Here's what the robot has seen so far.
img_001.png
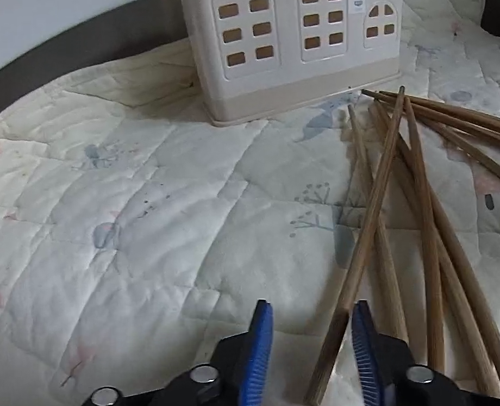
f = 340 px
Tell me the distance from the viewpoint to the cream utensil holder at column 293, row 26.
228 mm

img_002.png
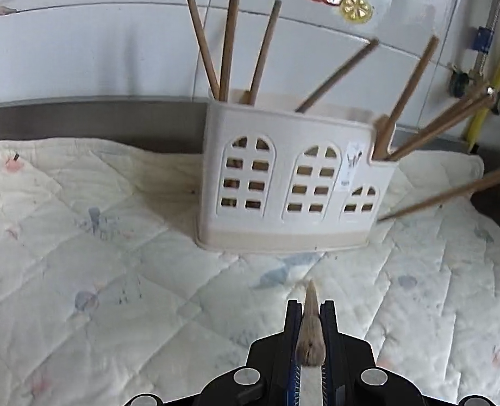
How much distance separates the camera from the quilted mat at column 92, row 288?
254 mm

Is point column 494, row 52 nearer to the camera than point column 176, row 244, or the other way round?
point column 176, row 244

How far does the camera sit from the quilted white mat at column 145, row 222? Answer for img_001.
200 mm

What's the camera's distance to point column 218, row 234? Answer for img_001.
180 mm

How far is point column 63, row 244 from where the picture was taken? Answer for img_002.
292 mm

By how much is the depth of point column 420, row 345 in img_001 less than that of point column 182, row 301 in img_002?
147 mm

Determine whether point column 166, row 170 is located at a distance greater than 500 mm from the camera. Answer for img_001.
no

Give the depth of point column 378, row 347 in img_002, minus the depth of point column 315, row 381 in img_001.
126 mm

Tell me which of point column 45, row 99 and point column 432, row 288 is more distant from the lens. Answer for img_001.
point column 45, row 99

